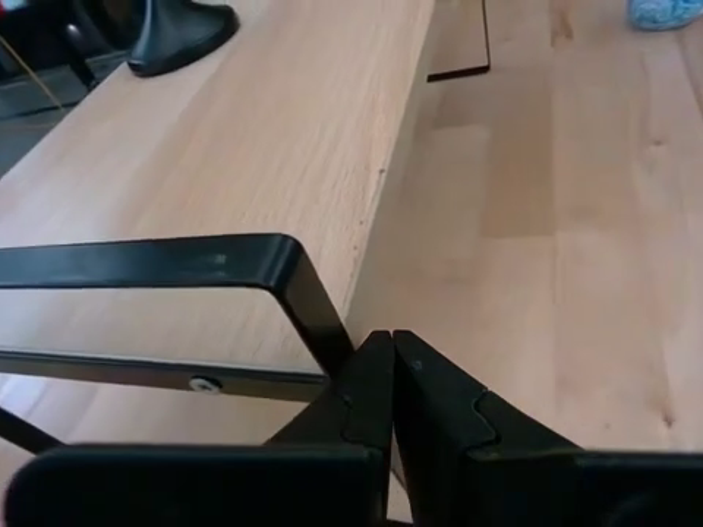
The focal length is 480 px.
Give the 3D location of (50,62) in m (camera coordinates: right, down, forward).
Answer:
(-2.609, -1.744, 4.040)

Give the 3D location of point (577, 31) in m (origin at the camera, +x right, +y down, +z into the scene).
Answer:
(0.216, -0.222, 0.456)

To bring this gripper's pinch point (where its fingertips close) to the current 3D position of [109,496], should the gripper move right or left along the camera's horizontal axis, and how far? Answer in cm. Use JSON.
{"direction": "left", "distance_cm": 2.7}

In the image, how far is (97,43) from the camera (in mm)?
4087

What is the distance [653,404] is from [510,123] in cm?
24.7

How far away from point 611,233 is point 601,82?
0.567 feet

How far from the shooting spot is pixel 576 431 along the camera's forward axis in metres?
0.22

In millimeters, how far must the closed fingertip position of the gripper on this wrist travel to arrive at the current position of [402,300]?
188

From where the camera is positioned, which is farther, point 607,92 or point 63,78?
point 63,78

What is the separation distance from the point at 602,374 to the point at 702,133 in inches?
7.92

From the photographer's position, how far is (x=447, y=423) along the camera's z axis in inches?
2.55

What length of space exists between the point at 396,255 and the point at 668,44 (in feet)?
1.00

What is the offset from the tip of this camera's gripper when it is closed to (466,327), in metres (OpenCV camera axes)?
(0.057, 0.016, 0.161)

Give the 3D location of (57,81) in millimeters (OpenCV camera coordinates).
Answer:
(-2501, -1551, 3970)

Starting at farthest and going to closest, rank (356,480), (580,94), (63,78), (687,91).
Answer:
(63,78) > (580,94) > (687,91) > (356,480)

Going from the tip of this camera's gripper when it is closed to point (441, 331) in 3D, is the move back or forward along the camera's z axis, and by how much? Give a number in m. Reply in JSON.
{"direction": "forward", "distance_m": 0.163}

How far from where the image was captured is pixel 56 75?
4113 millimetres

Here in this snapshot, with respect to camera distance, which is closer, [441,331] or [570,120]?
[441,331]

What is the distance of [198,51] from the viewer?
26.6 centimetres

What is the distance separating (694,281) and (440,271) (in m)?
0.14

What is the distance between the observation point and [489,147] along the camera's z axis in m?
0.37

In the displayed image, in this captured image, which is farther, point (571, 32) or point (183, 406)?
point (571, 32)

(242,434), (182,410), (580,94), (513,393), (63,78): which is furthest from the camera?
(63,78)

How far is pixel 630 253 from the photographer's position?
0.893 feet

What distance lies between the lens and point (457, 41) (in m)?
0.51

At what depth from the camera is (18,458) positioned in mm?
295

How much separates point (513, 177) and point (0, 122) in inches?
183.41
